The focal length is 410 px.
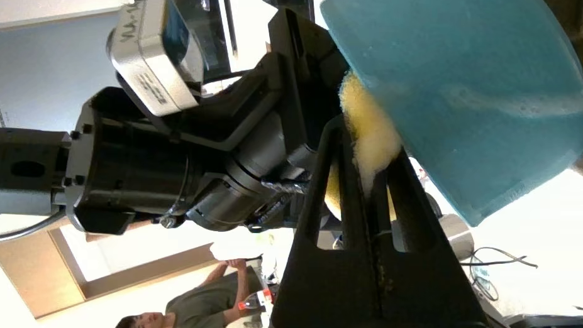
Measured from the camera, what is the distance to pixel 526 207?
31.7 cm

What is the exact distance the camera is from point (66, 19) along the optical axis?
5.106 ft

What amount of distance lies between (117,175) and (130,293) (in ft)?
13.451

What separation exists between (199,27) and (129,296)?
3339 mm

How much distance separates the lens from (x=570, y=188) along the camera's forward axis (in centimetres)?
26.6

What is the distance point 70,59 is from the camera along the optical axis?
161.1 centimetres

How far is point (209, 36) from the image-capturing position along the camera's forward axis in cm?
129.9

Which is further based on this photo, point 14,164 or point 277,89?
point 14,164

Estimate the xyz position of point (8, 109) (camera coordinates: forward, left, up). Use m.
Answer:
(1.562, 1.048, 0.206)

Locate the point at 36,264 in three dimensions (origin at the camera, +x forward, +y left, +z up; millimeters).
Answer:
(3435, 2053, -811)

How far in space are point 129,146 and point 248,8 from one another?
3.197 feet

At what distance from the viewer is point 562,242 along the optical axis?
0.285 m

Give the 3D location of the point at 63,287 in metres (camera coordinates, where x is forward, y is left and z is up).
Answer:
(3.608, 1.926, -1.047)

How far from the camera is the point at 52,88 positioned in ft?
5.276

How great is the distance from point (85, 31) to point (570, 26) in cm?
165.1

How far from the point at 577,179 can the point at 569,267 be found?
7.3 centimetres

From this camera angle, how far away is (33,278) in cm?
347.5

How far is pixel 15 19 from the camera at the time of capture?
1.486 metres

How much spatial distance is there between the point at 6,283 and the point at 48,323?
57.3 centimetres
